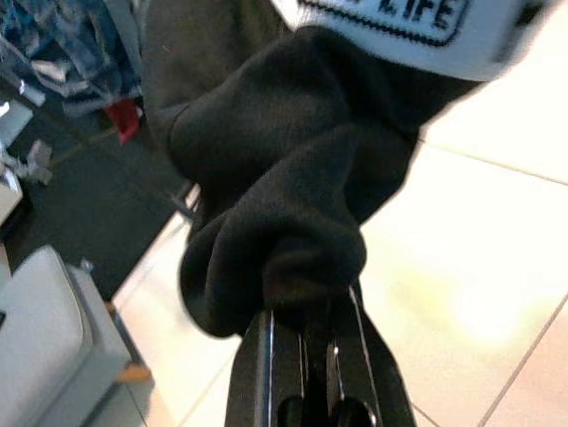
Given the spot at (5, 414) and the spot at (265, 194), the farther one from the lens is the spot at (5, 414).
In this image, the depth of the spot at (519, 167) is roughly 36.4 inches.
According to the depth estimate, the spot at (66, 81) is 32.6 inches from the camera.
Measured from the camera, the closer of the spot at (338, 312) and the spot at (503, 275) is the spot at (338, 312).
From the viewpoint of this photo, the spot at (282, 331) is 3.0 inches away.
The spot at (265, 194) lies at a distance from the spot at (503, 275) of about 35.3 inches.
